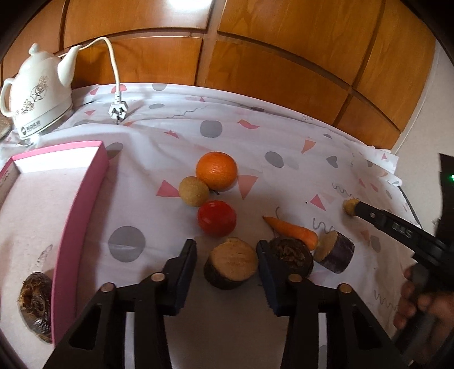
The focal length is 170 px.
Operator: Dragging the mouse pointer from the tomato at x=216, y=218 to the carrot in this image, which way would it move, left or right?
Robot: Right.
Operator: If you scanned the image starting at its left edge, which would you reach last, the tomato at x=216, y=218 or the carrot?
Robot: The carrot.
